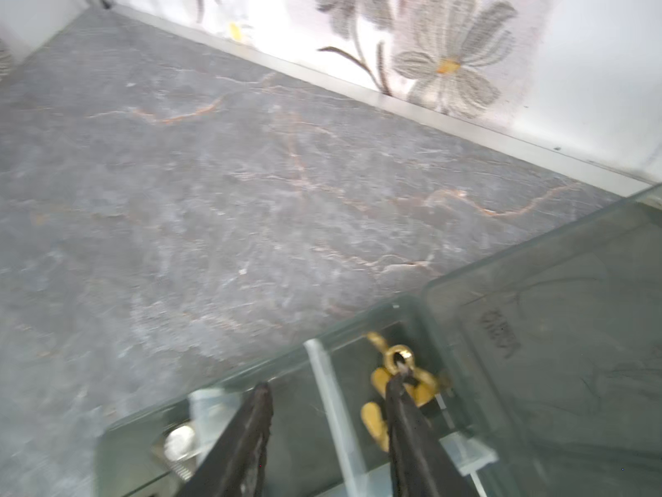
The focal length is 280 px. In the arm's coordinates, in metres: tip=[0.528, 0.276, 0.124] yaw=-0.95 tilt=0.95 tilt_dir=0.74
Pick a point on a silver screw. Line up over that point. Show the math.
Silver screw: at (179, 444)
Where the gripper would land: (346, 400)
Offset right in the image ≈ -0.086 m
Offset up in the image ≈ -0.020 m
Image right, in the arm's axes = (cos(yaw), sin(yaw)) = (cos(-0.95), sin(-0.95)) = (0.582, -0.813)
Image up, in the arm's axes = (-sin(yaw), cos(yaw)) = (0.813, 0.582)
Move = offset right × image right + offset up × image up = -0.086 × (0.582, -0.813) + (-0.020) × (0.813, 0.582) = (-0.066, 0.058) m
Goal = tip + move = (0.528, 0.276) + (-0.066, 0.058) = (0.462, 0.334) m
Length of the move = √((-0.066)² + 0.058²) = 0.088 m
Lined up to begin with (within 0.02 m)? 0.088 ≥ 0.02, so no
